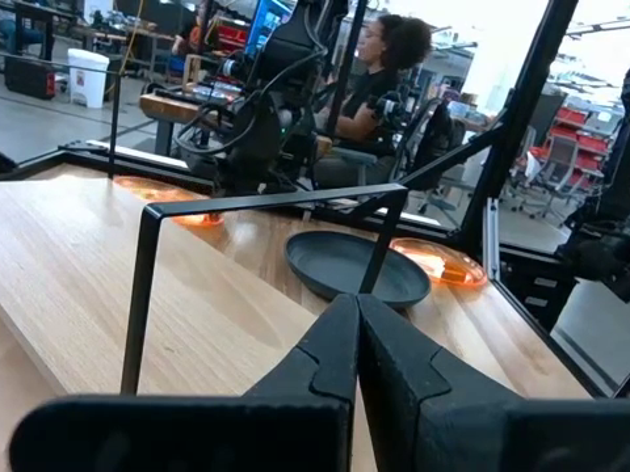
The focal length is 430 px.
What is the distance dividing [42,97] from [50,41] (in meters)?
0.619

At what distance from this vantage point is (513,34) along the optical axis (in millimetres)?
4126

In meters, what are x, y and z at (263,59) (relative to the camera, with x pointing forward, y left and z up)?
(0.545, 0.066, 0.226)

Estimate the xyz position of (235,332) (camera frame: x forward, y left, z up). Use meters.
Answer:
(0.334, 0.062, -0.076)

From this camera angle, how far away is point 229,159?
1.867ft

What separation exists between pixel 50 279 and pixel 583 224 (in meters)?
0.863

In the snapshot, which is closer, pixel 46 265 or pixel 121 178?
pixel 46 265

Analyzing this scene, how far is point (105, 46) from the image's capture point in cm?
454.1

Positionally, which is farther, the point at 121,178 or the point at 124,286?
the point at 121,178

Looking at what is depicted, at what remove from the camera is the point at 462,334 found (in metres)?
0.507

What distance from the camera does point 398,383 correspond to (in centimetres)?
6.7

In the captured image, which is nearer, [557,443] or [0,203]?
[557,443]

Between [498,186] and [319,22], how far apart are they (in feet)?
1.399

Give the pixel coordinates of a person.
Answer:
(387, 66)

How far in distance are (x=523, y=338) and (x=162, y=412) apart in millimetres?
584

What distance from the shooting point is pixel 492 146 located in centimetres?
74.5

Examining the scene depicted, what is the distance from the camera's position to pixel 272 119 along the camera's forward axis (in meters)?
0.544

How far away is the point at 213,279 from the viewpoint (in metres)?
0.400
